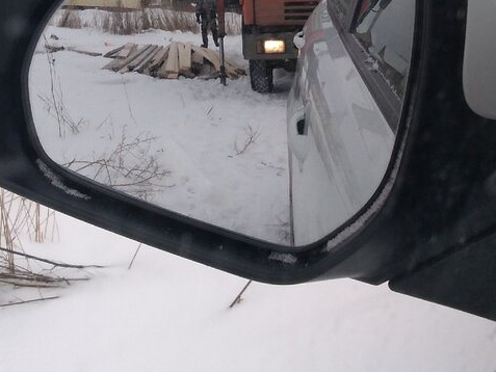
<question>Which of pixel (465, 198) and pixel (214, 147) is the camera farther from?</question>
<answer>pixel (214, 147)</answer>
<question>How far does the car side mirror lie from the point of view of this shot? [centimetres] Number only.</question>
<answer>44.1</answer>
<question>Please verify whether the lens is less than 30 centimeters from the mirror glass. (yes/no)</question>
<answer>No</answer>
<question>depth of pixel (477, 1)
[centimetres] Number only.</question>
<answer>32.2</answer>
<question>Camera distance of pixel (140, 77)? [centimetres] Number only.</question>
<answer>49.4</answer>
